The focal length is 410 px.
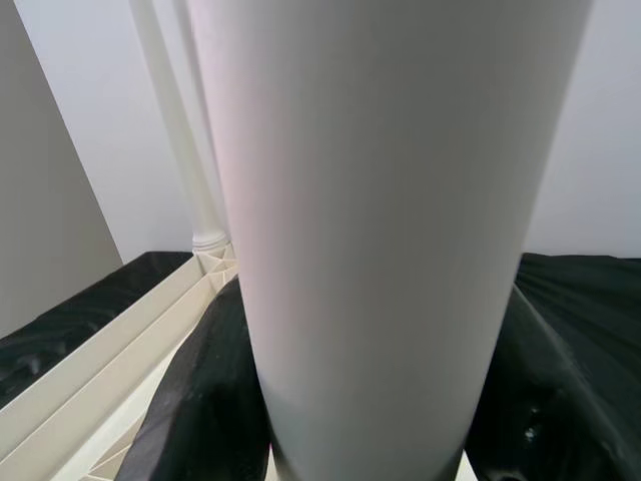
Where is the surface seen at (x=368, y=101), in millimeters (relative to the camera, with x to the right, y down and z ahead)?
(5, -14, 43)

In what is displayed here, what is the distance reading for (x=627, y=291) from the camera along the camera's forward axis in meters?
0.461

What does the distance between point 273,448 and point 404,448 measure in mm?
23

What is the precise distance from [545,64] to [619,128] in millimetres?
482

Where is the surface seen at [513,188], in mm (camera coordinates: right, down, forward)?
(24, -6, 51)

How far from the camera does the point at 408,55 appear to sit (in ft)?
0.135

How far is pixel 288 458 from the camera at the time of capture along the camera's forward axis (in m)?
0.064

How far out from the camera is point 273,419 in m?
0.062

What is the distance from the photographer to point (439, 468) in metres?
0.062

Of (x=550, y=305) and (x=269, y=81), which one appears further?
(x=550, y=305)

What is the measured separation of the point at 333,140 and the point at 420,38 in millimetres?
14

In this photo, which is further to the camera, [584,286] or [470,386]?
[584,286]

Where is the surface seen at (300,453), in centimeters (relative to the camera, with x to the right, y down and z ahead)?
(-0.3, 3.3, 6.1)

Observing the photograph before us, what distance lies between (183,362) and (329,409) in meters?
0.023

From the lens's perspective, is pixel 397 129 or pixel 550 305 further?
pixel 550 305

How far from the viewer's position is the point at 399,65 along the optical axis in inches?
1.64

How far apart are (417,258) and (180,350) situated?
0.134 feet

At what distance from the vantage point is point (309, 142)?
0.046m

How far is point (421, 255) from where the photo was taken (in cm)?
5.2

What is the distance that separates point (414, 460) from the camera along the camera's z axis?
5.9cm
